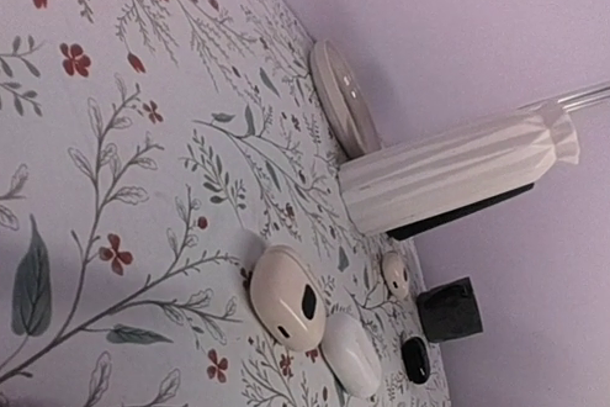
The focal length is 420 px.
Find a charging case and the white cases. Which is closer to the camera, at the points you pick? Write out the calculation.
Charging case: at (415, 359), depth ≈ 44.8 cm
White cases: at (287, 297), depth ≈ 19.6 cm
Depths: 19.6 < 44.8
Closer: white cases
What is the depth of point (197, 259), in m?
0.18
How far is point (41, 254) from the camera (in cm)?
10.5
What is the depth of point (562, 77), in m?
0.67
